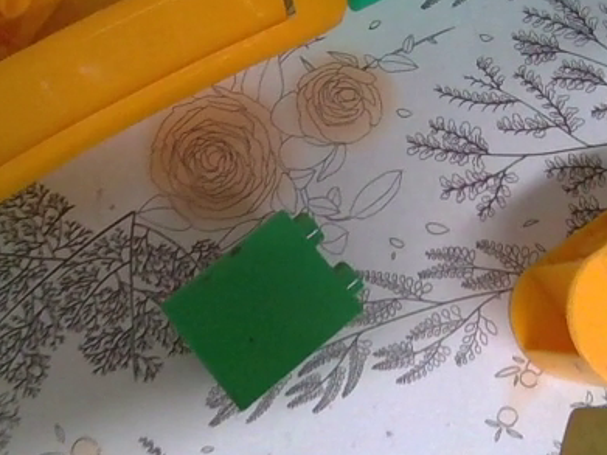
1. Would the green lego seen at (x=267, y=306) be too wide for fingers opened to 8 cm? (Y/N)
N
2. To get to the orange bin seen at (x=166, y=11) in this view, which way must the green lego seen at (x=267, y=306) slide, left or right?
left
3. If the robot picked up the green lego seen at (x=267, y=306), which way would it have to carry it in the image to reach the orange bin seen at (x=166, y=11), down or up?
up
